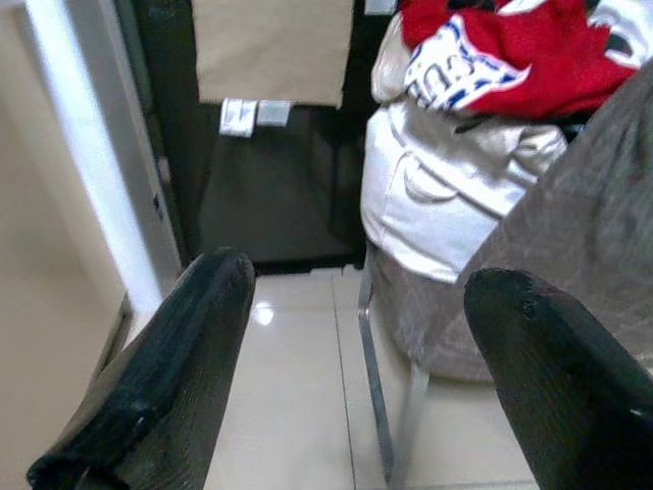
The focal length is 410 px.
Prompt: What is the depth value of the spot at pixel (369, 363)? No need to be exact.
Response: Its depth is about 1074 mm.

Prompt: I want the one farther from the camera, the spot at pixel (281, 112) or the spot at pixel (531, 179).
Response: I'd go with the spot at pixel (281, 112).

Prompt: Check if the spot at pixel (106, 116) is closer to camera than the spot at pixel (28, 80). Answer yes or no.
Response: no

Prompt: Compare the depth of the spot at pixel (99, 337) and the spot at pixel (520, 330). Which is farther?
Response: I think the spot at pixel (99, 337).

Prompt: What's the distance between the spot at pixel (531, 179) and the spot at pixel (106, 116)? No need to be exact.
Response: The distance is about 783 mm.

